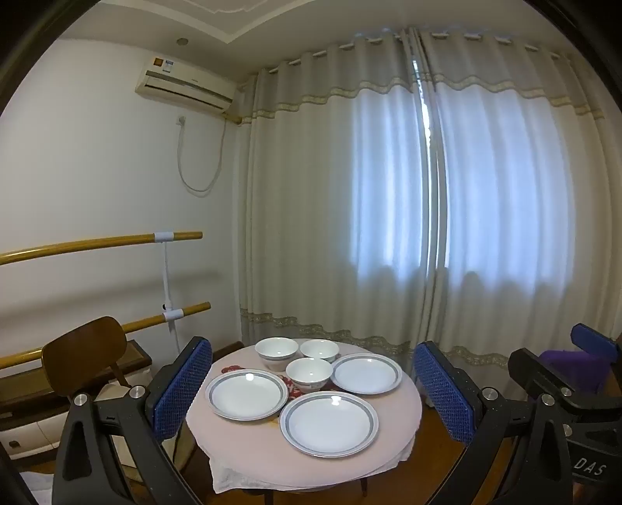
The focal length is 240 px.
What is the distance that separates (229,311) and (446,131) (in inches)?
83.33

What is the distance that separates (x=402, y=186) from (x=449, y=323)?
0.82 metres

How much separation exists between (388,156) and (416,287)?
31.20 inches

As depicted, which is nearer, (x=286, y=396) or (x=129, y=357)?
(x=286, y=396)

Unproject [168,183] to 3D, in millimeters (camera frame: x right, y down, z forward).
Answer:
(-1039, -655, 1486)

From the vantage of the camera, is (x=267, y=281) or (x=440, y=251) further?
(x=267, y=281)

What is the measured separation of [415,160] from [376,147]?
10.30 inches

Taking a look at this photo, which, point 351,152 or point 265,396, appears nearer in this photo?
point 265,396

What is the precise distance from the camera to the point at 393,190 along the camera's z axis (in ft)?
4.30

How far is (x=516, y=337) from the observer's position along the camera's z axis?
0.99m

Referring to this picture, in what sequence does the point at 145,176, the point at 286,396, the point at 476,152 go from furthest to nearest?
the point at 145,176
the point at 476,152
the point at 286,396

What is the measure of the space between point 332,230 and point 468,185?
881 millimetres

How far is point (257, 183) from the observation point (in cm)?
177.4

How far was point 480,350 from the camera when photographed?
1.12 meters

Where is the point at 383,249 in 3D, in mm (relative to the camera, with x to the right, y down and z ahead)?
(422, -138, 1382)

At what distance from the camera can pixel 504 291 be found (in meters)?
1.03

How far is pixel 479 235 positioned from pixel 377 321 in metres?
0.80

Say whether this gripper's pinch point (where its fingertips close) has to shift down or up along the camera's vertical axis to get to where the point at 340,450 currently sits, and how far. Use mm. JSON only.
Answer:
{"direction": "down", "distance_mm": 301}

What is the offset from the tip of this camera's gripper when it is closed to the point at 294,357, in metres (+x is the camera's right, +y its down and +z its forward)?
(-0.050, 0.223, 0.584)

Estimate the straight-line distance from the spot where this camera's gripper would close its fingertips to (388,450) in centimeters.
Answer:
41.3

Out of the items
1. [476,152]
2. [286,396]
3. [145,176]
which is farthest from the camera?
[145,176]

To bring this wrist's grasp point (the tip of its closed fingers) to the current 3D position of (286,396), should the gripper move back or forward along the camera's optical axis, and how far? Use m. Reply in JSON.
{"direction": "forward", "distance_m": 0.377}

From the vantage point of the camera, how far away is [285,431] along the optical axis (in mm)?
411

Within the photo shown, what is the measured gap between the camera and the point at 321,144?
1521 millimetres

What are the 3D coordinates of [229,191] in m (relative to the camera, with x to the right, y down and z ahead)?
(-0.722, -0.725, 2.007)

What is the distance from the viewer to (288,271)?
1724 mm

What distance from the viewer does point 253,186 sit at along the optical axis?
1.78 meters
